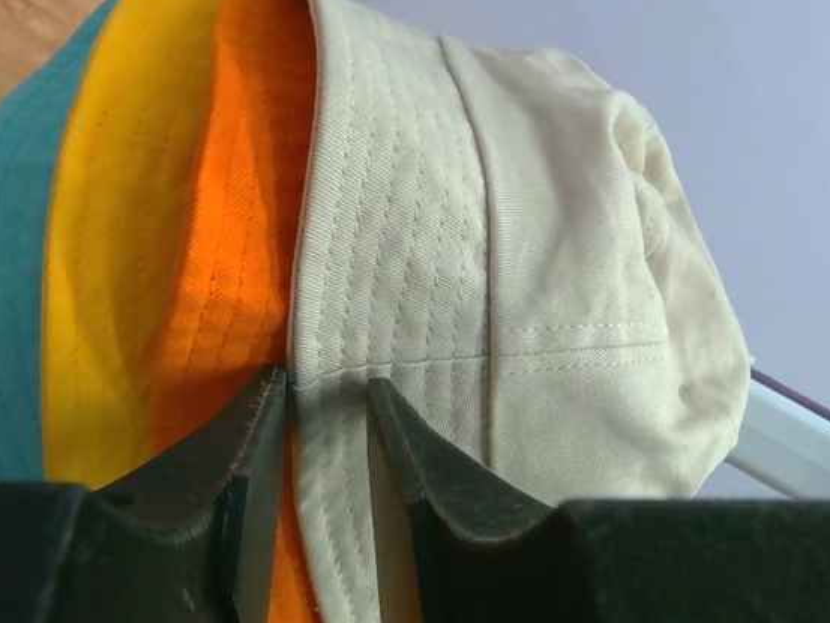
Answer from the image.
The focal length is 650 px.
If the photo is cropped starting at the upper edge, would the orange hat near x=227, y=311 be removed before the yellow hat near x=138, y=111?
no

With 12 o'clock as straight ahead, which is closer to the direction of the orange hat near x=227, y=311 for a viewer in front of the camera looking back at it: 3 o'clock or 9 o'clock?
3 o'clock

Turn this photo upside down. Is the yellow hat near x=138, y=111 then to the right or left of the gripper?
right

